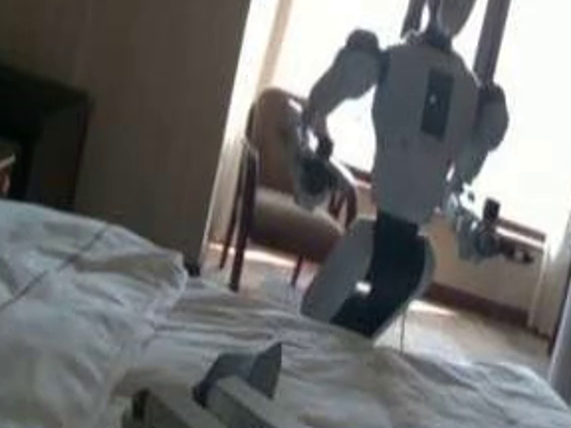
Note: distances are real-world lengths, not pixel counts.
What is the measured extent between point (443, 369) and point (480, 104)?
623 mm

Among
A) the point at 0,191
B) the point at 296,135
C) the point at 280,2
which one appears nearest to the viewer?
the point at 296,135

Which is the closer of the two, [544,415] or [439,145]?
[544,415]

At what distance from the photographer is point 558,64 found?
14.968 ft

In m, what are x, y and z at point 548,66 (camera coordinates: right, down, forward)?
(1.976, -0.829, 4.562)

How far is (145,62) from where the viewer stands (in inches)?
131.69

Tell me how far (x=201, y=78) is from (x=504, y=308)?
2.632 metres

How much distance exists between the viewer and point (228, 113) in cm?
339.7

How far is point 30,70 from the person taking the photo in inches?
129.77

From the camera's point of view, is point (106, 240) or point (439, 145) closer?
point (106, 240)

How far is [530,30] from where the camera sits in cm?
453.6

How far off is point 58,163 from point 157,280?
164.2 centimetres

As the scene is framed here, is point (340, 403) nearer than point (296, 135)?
Yes

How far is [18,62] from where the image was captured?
10.763ft

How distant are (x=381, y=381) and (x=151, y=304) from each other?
496 mm

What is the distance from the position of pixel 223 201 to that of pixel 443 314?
5.538 ft

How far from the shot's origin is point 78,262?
1373 mm

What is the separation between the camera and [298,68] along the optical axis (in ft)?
14.405

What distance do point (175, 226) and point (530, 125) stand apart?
2.707 meters

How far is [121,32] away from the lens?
10.886ft

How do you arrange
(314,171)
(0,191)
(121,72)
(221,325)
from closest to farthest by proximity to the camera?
1. (221,325)
2. (314,171)
3. (0,191)
4. (121,72)

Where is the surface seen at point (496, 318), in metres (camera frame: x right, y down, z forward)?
(1.571, 0.586, 4.650)

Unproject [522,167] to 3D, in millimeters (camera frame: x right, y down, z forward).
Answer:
(1785, -257, 4635)
